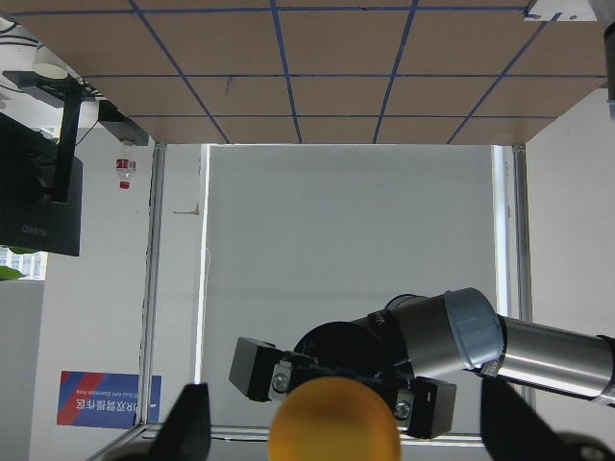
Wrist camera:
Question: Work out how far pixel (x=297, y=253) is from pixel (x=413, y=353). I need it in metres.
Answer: about 2.03 m

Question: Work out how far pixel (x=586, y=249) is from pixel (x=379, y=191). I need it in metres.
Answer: about 1.07 m

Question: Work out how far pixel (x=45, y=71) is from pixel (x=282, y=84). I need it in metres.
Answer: about 0.54 m

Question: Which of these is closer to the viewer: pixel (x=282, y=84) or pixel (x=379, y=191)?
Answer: pixel (x=282, y=84)

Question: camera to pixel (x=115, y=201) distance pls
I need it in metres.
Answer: about 2.53 m

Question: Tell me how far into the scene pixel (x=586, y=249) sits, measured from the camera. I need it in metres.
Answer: about 2.22 m

